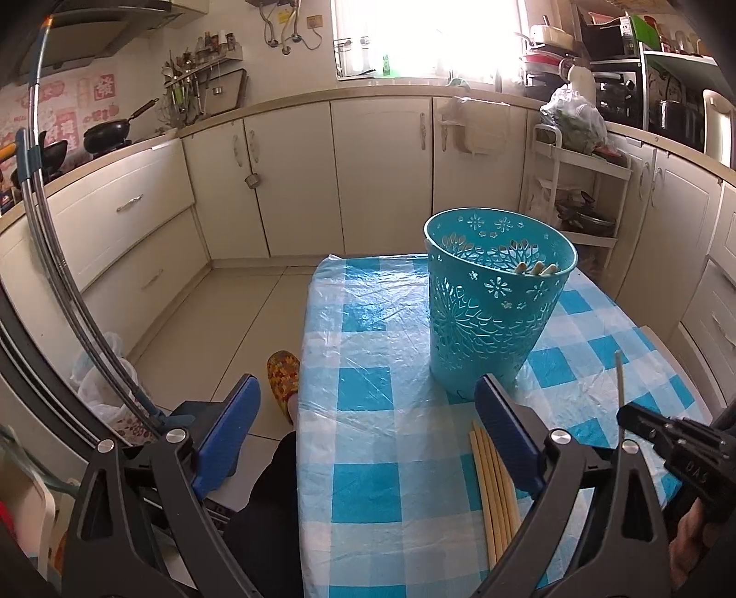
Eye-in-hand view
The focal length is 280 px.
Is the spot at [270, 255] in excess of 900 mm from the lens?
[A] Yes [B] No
[A]

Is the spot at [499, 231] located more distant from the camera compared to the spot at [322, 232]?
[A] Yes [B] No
[B]

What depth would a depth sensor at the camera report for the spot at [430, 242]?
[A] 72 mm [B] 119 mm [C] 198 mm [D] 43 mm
[C]

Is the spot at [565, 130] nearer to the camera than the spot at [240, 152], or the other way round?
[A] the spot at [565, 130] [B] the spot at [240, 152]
[A]

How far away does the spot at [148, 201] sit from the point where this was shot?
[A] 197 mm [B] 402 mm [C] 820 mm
[C]

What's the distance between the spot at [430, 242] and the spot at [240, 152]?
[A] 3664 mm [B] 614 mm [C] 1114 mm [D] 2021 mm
[C]

